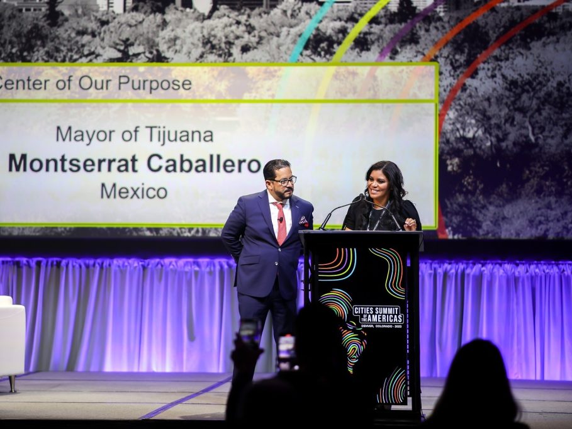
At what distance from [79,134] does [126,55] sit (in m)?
0.73

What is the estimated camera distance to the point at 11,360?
11.2 m

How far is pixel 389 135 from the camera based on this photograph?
43.8 feet

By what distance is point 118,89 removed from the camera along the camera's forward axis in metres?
13.6

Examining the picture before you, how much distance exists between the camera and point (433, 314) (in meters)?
13.7

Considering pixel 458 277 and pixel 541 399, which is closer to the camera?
pixel 541 399

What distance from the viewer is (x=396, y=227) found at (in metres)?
9.23

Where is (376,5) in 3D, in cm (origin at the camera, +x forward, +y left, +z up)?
(1337, -70, 161)

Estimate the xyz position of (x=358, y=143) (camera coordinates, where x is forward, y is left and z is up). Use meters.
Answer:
(13.36, -0.56, 0.55)

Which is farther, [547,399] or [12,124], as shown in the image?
[12,124]

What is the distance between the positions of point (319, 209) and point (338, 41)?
1.32 metres

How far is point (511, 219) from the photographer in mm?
13171

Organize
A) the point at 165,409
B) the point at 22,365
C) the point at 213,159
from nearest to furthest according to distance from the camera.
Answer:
1. the point at 165,409
2. the point at 22,365
3. the point at 213,159

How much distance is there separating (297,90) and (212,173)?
0.93 meters

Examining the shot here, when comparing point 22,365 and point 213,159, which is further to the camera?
point 213,159

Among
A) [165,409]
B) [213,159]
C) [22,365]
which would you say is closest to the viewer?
[165,409]

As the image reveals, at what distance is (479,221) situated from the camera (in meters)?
13.2

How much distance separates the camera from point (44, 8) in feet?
44.7

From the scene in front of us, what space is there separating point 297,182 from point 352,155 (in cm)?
48

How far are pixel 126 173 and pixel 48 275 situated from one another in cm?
118

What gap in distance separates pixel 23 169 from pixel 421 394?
158 inches

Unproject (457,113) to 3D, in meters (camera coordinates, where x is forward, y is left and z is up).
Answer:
(13.28, -1.31, 0.78)

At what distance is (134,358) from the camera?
14.0 metres
